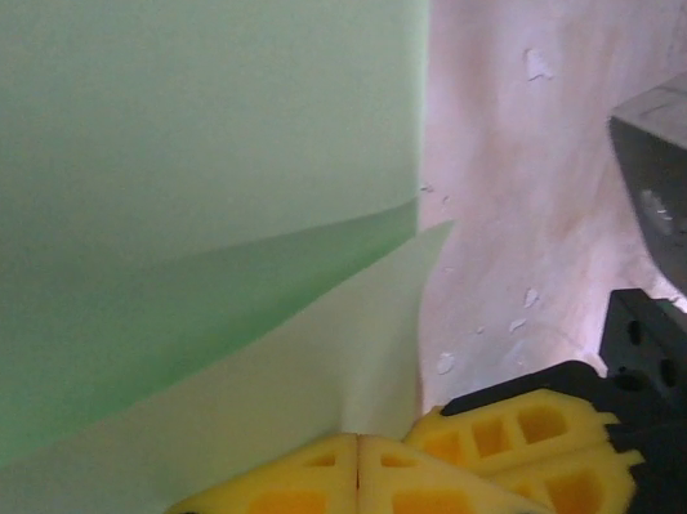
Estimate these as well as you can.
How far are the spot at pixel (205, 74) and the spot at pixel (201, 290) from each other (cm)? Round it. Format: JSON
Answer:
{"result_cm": 3}
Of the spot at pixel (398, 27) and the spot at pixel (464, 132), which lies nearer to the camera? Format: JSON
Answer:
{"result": "spot at pixel (398, 27)"}
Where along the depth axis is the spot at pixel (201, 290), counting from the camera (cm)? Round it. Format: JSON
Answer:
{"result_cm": 7}
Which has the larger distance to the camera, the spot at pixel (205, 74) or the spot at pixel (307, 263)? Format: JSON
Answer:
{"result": "spot at pixel (307, 263)"}
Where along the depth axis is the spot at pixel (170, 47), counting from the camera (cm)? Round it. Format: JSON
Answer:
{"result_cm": 6}
